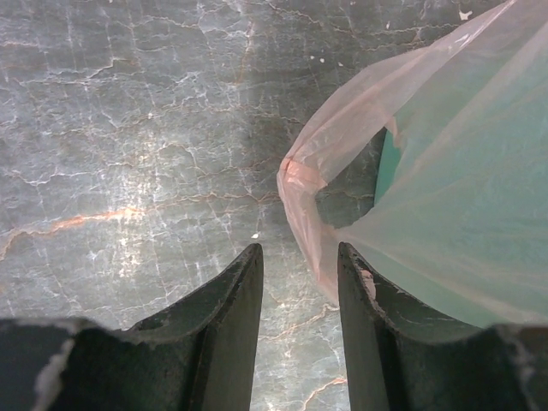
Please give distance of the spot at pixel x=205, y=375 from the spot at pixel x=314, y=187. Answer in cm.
~21.3 centimeters
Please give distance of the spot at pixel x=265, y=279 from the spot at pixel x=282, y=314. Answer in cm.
~3.2 centimeters
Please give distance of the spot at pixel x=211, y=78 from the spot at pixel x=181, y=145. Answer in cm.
~4.9 centimeters
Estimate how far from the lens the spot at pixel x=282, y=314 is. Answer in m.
~0.282 meters
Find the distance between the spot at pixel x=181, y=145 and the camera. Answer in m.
~0.252 meters
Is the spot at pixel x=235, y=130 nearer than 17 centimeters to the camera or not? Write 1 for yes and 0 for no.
0
